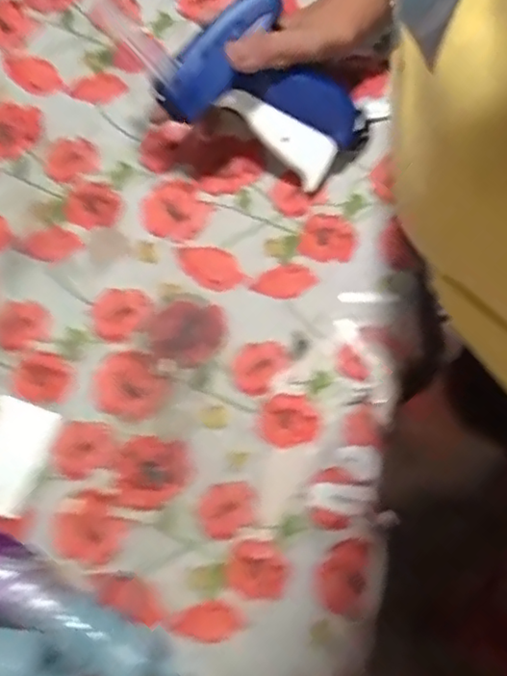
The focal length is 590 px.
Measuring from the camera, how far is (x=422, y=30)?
22.4 centimetres

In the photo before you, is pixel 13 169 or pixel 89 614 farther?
pixel 13 169

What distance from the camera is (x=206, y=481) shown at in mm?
394

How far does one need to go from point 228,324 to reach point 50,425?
5.42 inches

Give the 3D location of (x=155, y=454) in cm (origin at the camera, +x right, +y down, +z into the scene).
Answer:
(-6.6, 7.9, 40.0)

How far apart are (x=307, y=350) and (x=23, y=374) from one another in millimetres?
197

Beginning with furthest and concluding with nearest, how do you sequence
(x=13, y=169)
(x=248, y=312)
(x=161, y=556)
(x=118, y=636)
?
(x=13, y=169) > (x=248, y=312) > (x=161, y=556) > (x=118, y=636)

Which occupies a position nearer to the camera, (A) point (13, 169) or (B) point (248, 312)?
(B) point (248, 312)

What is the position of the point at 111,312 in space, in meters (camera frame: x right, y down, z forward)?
(-0.099, -0.017, 0.425)

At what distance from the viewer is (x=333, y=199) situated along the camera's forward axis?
0.438 metres

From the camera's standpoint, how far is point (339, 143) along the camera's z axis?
41.1cm

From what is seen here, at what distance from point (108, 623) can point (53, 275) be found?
238 millimetres

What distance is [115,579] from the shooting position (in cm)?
37.8

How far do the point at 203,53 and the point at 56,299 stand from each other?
0.631 feet

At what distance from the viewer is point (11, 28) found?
1.622ft

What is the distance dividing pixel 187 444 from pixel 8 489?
12.2cm

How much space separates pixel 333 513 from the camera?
0.376 meters

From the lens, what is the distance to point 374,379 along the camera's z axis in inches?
15.62

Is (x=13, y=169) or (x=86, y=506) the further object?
(x=13, y=169)

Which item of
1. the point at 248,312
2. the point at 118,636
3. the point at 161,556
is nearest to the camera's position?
the point at 118,636

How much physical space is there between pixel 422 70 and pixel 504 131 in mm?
59

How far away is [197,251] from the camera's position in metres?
0.436

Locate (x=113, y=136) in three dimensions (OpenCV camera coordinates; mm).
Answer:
(-105, -151, 462)
